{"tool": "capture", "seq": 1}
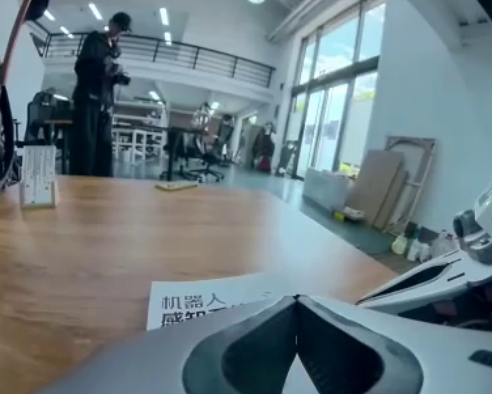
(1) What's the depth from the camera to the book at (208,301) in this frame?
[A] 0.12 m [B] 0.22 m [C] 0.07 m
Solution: B
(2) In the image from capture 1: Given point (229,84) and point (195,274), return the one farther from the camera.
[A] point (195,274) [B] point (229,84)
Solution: B
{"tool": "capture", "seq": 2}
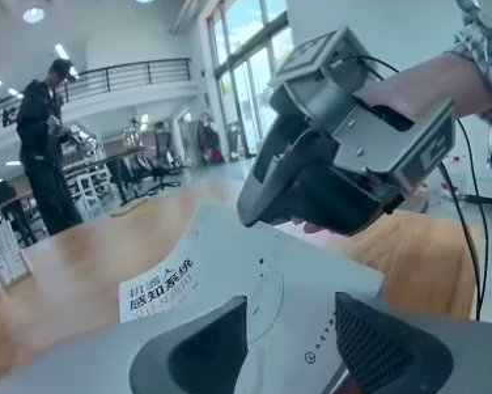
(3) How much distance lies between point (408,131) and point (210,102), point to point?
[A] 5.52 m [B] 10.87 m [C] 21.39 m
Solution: A
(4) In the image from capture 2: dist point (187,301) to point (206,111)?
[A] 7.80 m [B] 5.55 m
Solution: B
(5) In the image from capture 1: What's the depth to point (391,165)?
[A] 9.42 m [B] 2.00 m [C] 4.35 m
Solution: B
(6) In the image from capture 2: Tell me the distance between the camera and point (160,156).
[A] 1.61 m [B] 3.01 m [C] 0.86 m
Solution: B
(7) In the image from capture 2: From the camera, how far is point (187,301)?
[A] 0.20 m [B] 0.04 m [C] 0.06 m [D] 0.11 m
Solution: A
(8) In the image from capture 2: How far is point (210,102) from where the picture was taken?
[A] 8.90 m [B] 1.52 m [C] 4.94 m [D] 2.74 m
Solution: C
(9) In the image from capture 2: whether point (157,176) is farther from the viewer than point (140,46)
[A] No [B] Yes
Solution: A
